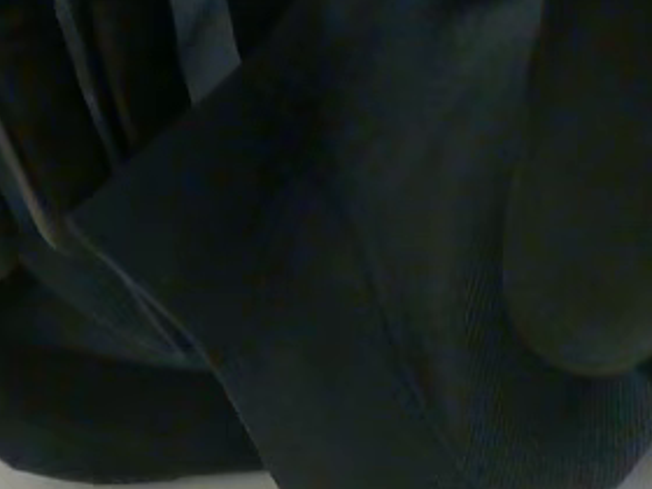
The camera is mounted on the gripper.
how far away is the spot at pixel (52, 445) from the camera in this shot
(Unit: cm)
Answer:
The spot at pixel (52, 445) is at a depth of 19.1 cm.
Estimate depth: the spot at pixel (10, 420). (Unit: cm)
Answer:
The depth at the spot at pixel (10, 420) is 19.2 cm.
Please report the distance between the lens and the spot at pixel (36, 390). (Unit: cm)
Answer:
The camera's distance to the spot at pixel (36, 390) comes out to 19.2 cm.
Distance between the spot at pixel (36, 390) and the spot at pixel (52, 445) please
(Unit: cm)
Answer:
As the crow flies, the spot at pixel (36, 390) to the spot at pixel (52, 445) is 1.3 cm.
